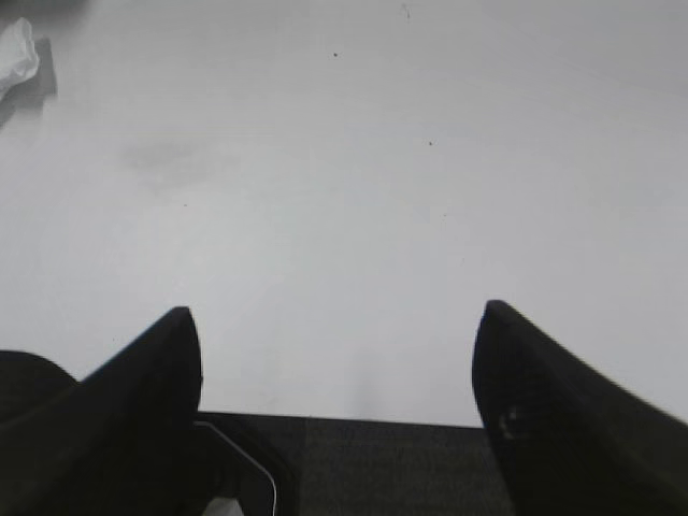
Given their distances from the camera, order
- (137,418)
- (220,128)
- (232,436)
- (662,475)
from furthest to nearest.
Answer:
(220,128) > (232,436) > (137,418) > (662,475)

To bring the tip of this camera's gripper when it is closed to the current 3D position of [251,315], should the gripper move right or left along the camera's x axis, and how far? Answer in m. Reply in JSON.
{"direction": "left", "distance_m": 0.051}

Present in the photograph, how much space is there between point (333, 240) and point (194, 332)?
0.621ft

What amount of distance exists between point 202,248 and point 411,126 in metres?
0.143

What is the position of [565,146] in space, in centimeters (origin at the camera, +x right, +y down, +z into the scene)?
(13.3, -5.5, 32.0)

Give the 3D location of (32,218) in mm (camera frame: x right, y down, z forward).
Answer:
(-175, -11, 297)

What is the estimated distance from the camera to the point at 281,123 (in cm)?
31.6

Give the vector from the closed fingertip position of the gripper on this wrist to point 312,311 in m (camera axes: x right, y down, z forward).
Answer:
(-0.018, 0.015, 0.170)

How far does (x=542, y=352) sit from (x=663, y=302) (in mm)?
252

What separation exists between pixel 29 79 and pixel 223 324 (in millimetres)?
188

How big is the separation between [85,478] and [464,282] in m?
0.251

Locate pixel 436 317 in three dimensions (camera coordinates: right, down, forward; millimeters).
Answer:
(50, 44, 293)

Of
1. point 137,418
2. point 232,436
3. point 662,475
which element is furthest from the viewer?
point 232,436

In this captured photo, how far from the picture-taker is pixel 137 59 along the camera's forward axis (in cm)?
32.2

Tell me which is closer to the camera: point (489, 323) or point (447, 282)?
point (489, 323)

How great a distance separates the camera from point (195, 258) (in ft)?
0.969

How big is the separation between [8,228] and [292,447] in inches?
8.01

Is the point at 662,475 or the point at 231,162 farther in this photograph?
the point at 231,162

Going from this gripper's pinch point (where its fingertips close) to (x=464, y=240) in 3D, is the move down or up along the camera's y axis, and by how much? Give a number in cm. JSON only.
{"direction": "up", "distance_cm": 2.4}

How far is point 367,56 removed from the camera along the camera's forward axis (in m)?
0.329

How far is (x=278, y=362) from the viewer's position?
283 mm

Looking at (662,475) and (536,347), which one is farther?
(536,347)

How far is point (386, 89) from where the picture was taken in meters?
0.324

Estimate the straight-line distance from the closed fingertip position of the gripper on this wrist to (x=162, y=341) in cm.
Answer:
4.0

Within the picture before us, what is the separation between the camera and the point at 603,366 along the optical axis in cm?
29.0

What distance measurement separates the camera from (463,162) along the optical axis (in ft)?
1.035

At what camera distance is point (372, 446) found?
12.31 inches
